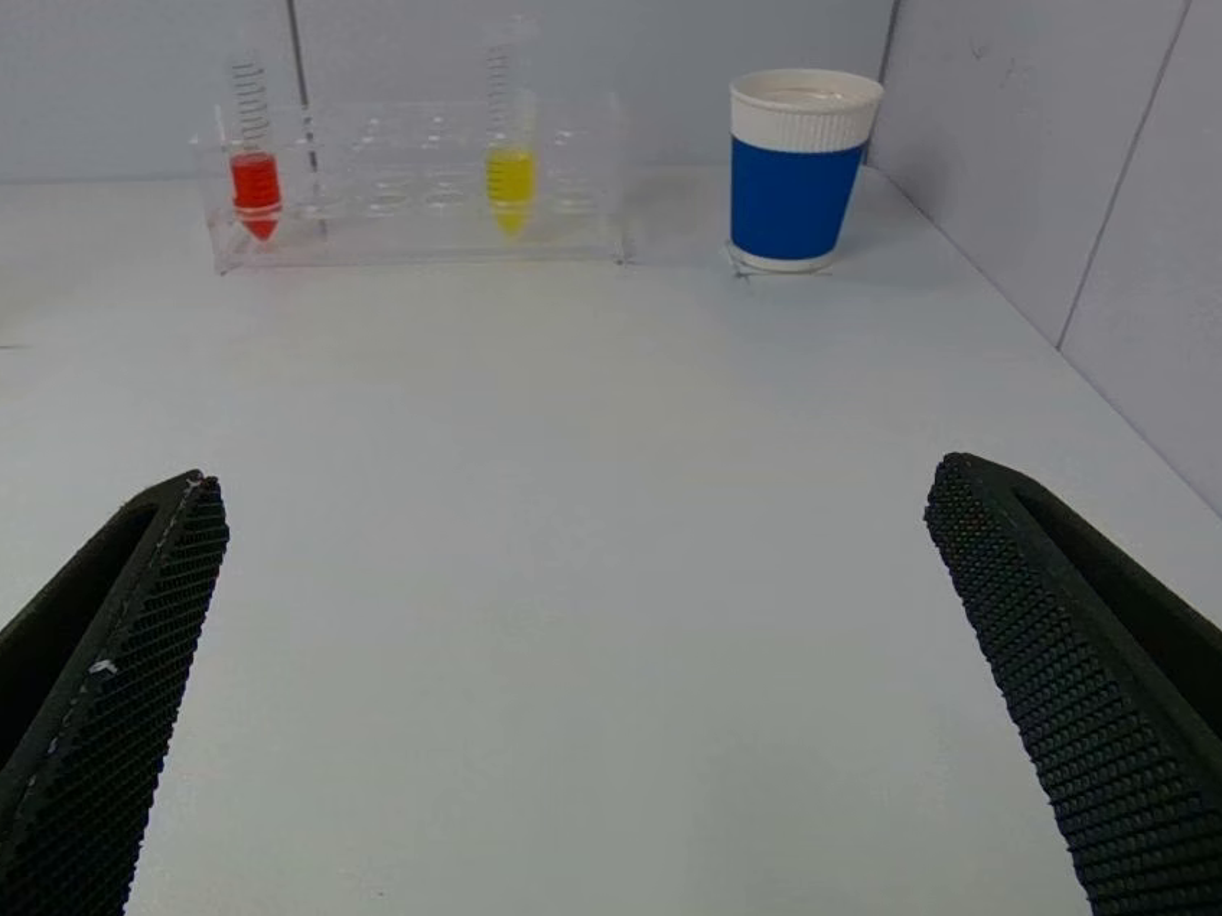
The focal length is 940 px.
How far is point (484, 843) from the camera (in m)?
0.248
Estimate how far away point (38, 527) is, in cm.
36.1
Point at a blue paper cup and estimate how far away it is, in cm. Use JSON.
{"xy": [802, 110], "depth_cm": 46.0}
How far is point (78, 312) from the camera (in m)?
0.510
